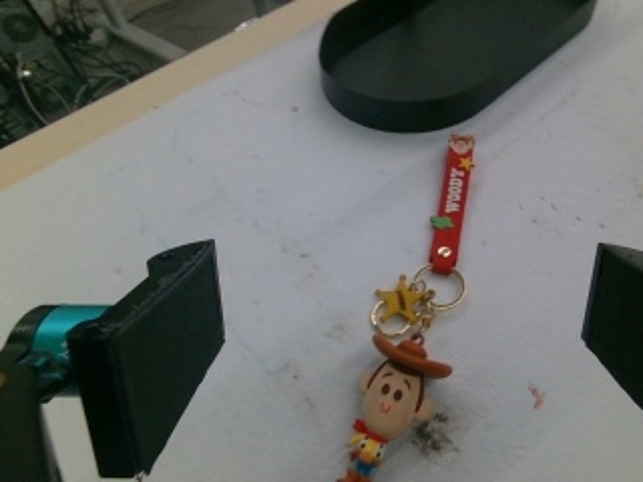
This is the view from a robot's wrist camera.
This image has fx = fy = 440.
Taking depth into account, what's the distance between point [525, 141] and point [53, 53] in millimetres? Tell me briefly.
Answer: Straight line: 1533 millimeters.
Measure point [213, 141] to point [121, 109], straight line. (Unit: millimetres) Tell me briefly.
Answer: About 130 millimeters.
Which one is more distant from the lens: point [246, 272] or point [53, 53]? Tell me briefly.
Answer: That's point [53, 53].
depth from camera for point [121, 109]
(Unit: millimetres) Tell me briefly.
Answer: 415 millimeters.
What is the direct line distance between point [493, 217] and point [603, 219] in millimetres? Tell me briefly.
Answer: My estimate is 68 millimeters.
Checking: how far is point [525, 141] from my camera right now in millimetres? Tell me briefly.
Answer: It's 304 millimeters away.
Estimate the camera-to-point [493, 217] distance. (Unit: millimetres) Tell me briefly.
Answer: The depth is 269 millimeters.
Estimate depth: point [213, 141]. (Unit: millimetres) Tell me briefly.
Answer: About 345 millimeters.
